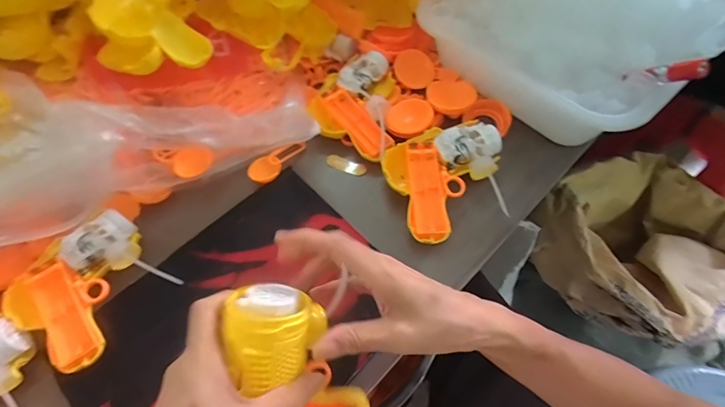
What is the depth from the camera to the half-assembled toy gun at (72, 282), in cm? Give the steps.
Edge pixels: (20, 330), (137, 227)
Actual size across the view ≈ 15.7 cm
Apparent size = √((137 - 20)² + (330 - 227)²) = 156 px
Focal length ≈ 380 px
Depth = focal length × actual size / apparent size = 380 × 15.7 / 156 = 38.2 cm
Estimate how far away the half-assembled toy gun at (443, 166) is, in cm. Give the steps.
Edge pixels: (387, 183), (500, 134)
Actual size across the view ≈ 13.8 cm
Apparent size = √((500 - 387)² + (183 - 134)²) = 123 px
Depth = focal length × actual size / apparent size = 380 × 13.8 / 123 = 42.6 cm
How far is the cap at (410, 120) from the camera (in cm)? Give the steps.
Edge pixels: (385, 117), (434, 117)
Actual size across the view ≈ 6.2 cm
Apparent size = 434 - 385 = 49 px
Depth = focal length × actual size / apparent size = 380 × 6.2 / 49 = 48.1 cm
